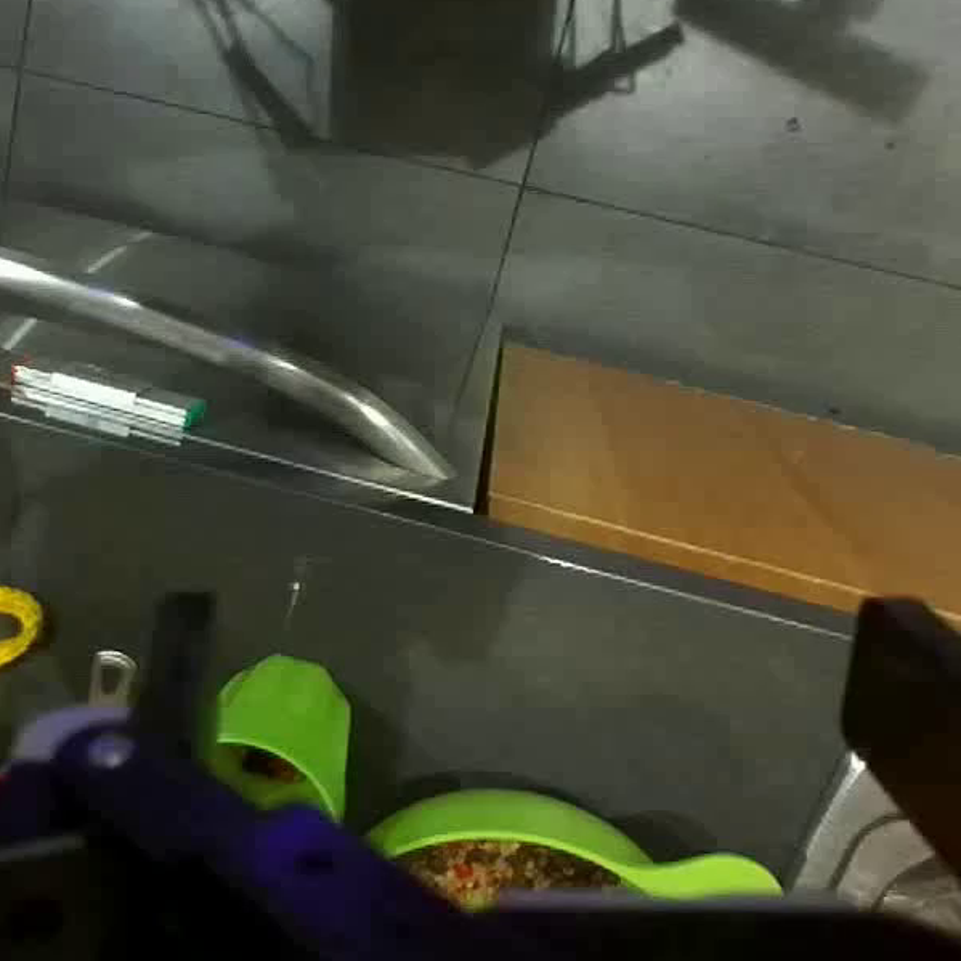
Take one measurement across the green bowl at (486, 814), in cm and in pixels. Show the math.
True size ≈ 15.8 cm
Edge pixels: (393, 815), (768, 871)
Size in the image = √((768 - 393)² + (871 - 815)²) = 379 px
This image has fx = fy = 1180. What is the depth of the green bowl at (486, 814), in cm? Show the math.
Distance from the camera = focal length × true size / size in the image = 1180 × 15.8 / 379 = 49.2 cm
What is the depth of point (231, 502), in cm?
57.1
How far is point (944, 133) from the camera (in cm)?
124.0
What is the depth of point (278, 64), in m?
1.31
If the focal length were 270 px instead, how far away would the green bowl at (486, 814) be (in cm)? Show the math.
Distance from the camera = focal length × true size / size in the image = 270 × 15.8 / 379 = 11.3 cm
